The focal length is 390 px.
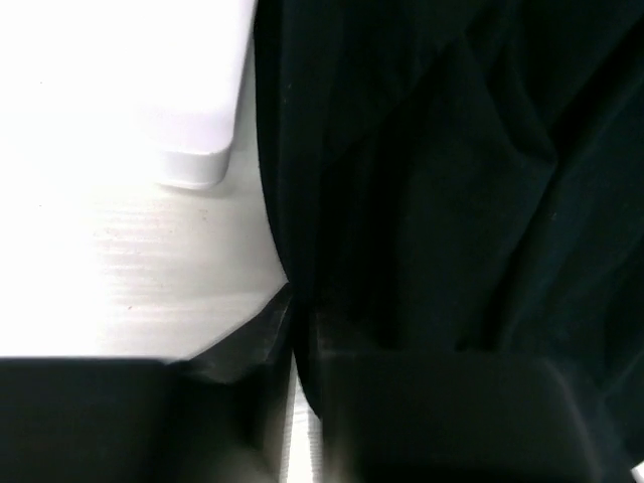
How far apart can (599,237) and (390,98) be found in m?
0.121

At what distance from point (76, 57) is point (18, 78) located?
0.67 inches

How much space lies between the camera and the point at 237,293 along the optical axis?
5.78 inches

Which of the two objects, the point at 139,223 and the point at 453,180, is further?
the point at 453,180

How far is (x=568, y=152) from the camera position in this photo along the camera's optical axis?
0.163 m

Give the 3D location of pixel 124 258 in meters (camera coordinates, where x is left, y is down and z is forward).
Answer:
(0.065, 0.004, 0.132)

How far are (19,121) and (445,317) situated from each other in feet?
0.544

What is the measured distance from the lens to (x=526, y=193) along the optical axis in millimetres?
161

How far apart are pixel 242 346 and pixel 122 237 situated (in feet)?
0.231

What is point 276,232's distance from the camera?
144 mm

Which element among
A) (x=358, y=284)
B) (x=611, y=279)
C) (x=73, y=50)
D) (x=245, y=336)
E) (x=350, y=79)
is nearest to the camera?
(x=245, y=336)

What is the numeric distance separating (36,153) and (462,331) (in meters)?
0.173

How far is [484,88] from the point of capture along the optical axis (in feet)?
0.486

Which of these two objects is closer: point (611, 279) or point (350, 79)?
point (350, 79)

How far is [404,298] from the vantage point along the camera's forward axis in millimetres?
159

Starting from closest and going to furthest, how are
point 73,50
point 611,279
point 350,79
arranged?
point 73,50 < point 350,79 < point 611,279

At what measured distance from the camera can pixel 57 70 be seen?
0.114m

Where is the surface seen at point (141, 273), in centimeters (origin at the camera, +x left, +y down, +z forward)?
(6.1, 0.9, 13.4)

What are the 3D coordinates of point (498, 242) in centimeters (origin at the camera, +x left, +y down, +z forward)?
(-7.6, -0.2, 16.5)

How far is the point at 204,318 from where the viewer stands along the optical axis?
0.145 metres

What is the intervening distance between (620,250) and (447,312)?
91 mm

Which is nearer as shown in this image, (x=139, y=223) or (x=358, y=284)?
(x=139, y=223)

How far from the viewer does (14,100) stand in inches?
4.43
